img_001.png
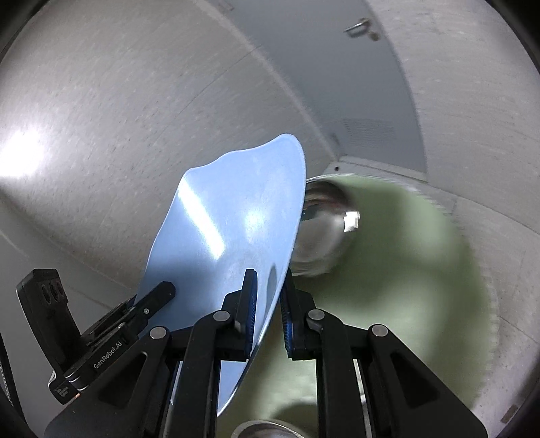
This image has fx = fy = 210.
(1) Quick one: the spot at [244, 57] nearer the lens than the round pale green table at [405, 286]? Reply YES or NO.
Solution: NO.
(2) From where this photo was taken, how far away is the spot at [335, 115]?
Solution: 1183 millimetres.
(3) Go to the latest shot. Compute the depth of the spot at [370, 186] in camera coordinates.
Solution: 260 millimetres.
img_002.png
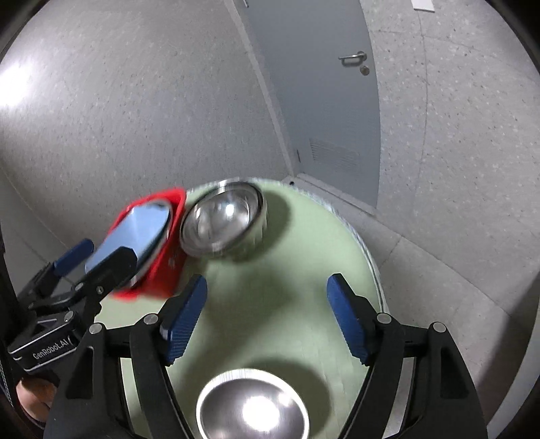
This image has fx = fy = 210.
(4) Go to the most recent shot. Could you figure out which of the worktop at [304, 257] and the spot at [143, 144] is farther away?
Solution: The spot at [143, 144].
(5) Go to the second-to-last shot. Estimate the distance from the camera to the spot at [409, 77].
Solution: 536 millimetres.
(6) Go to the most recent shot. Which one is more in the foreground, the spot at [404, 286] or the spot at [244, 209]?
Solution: The spot at [244, 209].
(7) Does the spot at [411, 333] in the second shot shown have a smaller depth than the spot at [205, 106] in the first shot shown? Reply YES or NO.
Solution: YES.
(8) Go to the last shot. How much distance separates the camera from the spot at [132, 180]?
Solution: 1005 millimetres.
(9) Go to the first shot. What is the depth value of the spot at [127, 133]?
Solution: 851 millimetres.
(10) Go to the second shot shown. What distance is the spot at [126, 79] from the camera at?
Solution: 713 millimetres.
